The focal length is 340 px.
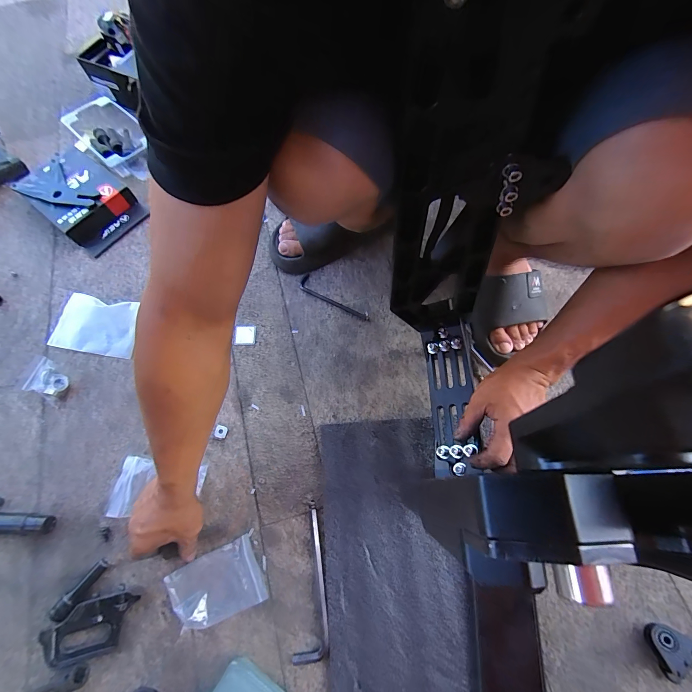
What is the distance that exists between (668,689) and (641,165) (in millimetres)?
580

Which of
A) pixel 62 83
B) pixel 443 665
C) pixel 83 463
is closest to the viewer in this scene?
pixel 443 665

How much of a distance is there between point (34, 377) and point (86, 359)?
7.0 centimetres

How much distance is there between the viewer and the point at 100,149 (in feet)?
2.295

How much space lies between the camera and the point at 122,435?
518 millimetres

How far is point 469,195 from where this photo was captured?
271mm

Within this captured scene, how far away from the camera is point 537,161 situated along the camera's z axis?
0.235m

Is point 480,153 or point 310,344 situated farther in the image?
point 310,344

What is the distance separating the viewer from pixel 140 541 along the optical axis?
388 millimetres

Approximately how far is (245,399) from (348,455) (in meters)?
0.180

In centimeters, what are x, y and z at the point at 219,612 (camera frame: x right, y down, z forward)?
(-15.8, 33.4, 42.7)

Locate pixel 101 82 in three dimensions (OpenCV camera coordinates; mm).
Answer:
(-528, -567, 742)

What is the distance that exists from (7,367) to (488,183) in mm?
730

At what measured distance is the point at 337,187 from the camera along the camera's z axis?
0.801ft

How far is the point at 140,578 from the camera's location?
0.447m

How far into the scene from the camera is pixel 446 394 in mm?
450

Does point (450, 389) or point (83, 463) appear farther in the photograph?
point (83, 463)

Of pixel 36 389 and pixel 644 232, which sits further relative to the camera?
pixel 36 389

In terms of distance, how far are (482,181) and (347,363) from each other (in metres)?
0.343

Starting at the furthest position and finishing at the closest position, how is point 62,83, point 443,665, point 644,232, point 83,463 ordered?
point 62,83, point 83,463, point 443,665, point 644,232

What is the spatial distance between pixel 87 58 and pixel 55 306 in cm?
53.5

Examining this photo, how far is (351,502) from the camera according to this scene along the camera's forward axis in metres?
0.461

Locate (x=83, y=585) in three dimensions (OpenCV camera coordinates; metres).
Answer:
(-0.335, 0.306, 0.436)
